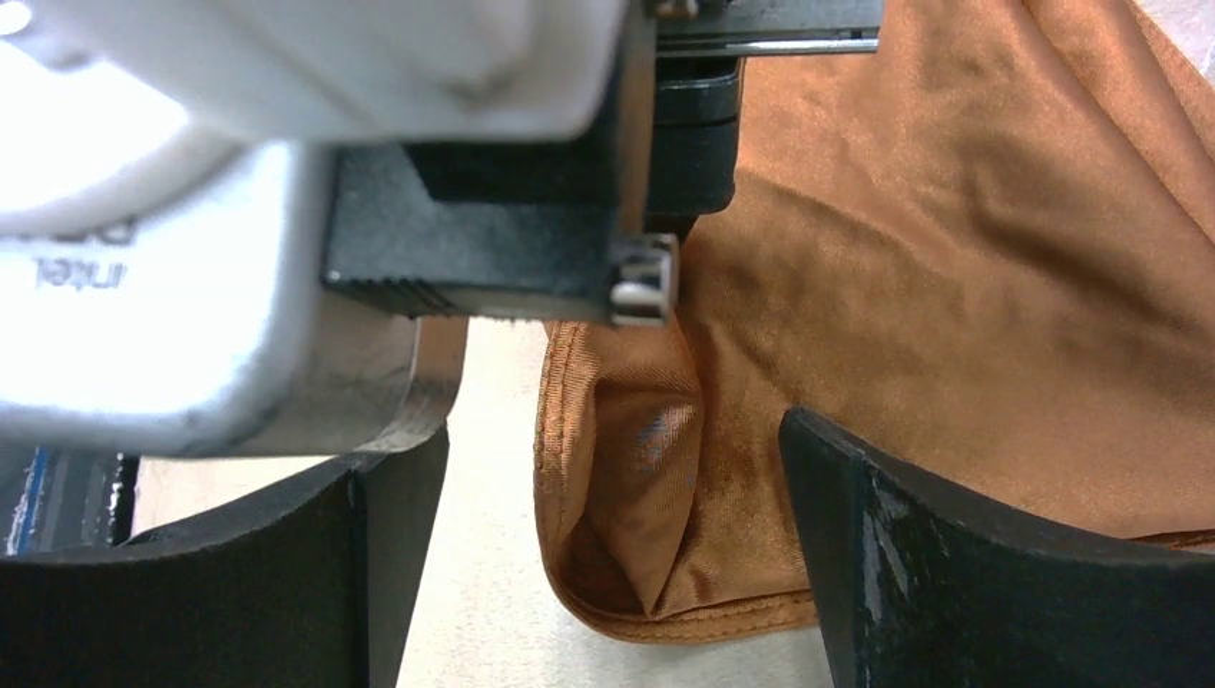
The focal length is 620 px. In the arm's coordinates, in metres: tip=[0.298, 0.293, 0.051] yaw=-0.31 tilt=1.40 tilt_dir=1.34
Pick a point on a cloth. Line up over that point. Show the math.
Cloth: pixel (947, 290)
Going straight down, the gripper lands at: (624, 427)
Gap right in the picture: about 0.082 m
Gap up in the picture: about 0.038 m
Picture right, in the arm's axes = (cos(yaw), sin(yaw)) = (cos(-0.31), sin(-0.31)) = (0.952, -0.305)
Picture up, in the arm's axes = (-sin(yaw), cos(yaw)) = (0.305, 0.952)
Move = gap right * picture right + gap up * picture up = 0.082 * (0.952, -0.305) + 0.038 * (0.305, 0.952) = (0.090, 0.011) m
New position = tip + move = (0.298, 0.293) + (0.090, 0.011) = (0.388, 0.304) m
Distance to move = sqrt(0.090^2 + 0.011^2) = 0.091 m
Lined up before the move (within 0.02 m)? 0.091 >= 0.02, so no
